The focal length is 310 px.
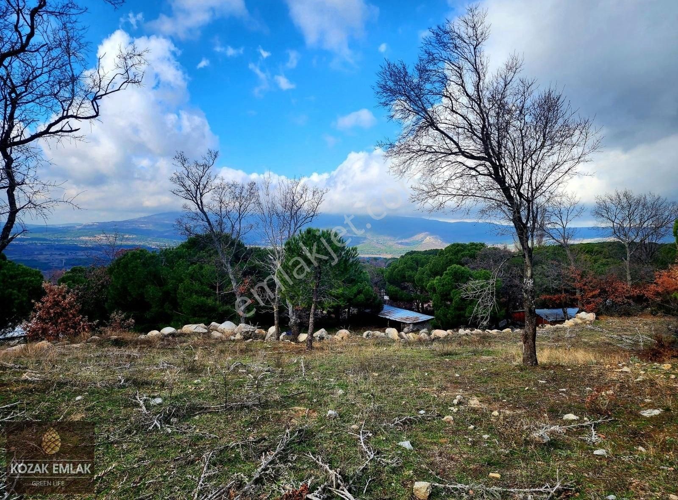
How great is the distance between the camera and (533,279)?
6.75 m

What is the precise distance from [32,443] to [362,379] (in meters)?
4.67

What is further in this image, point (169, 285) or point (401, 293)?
point (401, 293)

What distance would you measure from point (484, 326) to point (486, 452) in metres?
18.9

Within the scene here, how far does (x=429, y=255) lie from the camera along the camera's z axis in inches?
1347

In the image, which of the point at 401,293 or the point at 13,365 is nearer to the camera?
the point at 13,365

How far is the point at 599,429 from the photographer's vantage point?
3756 millimetres

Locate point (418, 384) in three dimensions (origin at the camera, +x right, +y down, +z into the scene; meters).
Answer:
(1.50, 2.54, 5.84)

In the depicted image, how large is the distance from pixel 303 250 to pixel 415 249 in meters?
43.5

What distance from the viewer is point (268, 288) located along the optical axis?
1577cm

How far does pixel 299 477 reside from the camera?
2.83 metres

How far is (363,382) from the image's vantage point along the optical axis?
231 inches

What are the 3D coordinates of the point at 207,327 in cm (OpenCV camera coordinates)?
(-576, 342, 1363)

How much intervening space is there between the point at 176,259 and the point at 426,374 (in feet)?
62.7

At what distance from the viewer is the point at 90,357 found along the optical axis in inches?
278

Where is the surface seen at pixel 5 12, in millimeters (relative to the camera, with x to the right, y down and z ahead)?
(-5607, -3984, 5215)

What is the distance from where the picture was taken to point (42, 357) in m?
6.53

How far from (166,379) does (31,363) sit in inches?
111

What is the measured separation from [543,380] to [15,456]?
294 inches

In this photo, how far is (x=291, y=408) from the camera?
4.51 m

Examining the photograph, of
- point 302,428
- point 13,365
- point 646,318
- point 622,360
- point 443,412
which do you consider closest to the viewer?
point 302,428

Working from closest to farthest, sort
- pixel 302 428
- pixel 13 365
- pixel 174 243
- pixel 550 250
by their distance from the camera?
pixel 302 428, pixel 13 365, pixel 550 250, pixel 174 243

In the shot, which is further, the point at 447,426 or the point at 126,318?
the point at 126,318
